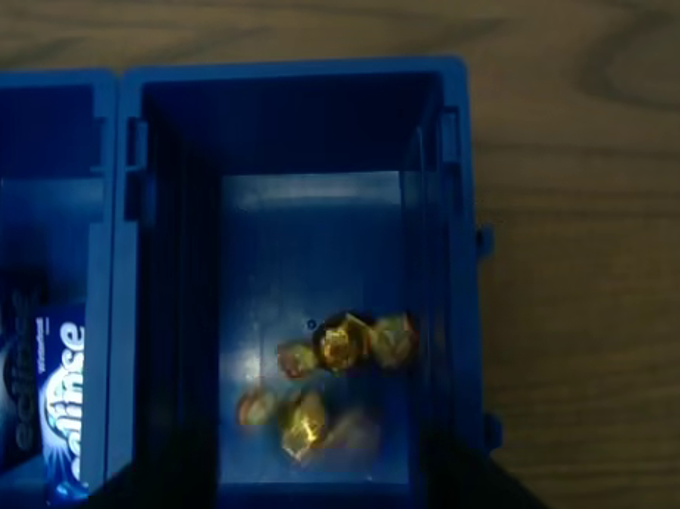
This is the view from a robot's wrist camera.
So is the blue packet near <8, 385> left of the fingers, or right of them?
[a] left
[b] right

[a] left

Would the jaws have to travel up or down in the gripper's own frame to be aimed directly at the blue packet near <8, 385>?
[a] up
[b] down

[b] down

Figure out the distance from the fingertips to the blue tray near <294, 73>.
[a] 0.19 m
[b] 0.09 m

[b] 0.09 m

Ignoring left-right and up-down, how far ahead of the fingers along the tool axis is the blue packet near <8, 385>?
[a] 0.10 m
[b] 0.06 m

[b] 0.06 m

